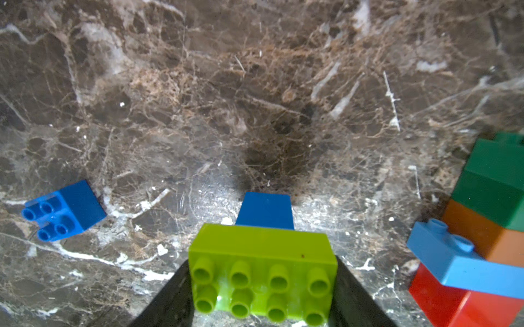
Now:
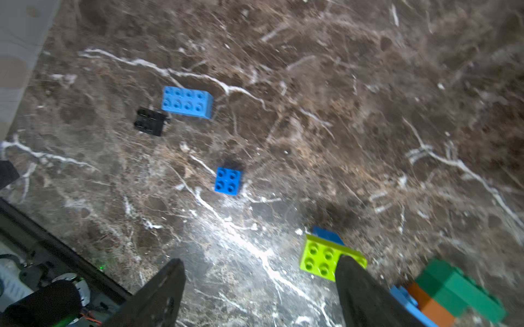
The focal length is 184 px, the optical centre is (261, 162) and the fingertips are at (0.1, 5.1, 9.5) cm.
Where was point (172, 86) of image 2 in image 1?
out of view
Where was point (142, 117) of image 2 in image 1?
out of view
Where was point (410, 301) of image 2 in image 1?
[456, 248]
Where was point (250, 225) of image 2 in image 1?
[155, 250]
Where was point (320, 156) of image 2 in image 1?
[181, 72]
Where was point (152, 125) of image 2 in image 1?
out of view
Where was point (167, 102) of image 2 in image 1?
out of view
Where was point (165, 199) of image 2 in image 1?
[32, 276]
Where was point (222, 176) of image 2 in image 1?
[37, 216]
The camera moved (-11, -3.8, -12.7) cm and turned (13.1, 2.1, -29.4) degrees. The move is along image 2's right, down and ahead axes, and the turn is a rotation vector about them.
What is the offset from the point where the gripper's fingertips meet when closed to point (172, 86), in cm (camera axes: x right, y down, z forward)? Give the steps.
In image 1: out of view, so can't triangulate
Depth by eye ≈ 25.6 cm
Right of the camera ≈ -12.5 cm
Down from the camera ≈ -9.9 cm
Offset = (right, down, depth) - fingertips = (-12.5, -9.9, 25.6) - (0.1, 5.1, 9.5) = (-12.6, -15.0, 16.1) cm
Is that point where the fingertips would close? no
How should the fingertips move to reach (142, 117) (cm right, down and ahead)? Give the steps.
In image 1: out of view, so can't triangulate
Depth by eye ≈ 26.1 cm
Right of the camera ≈ -17.0 cm
Down from the camera ≈ -5.9 cm
Offset = (right, down, depth) - fingertips = (-17.0, -5.9, 26.1) - (0.1, 5.1, 9.5) = (-17.1, -11.0, 16.6) cm
Is that point where the fingertips would close? no
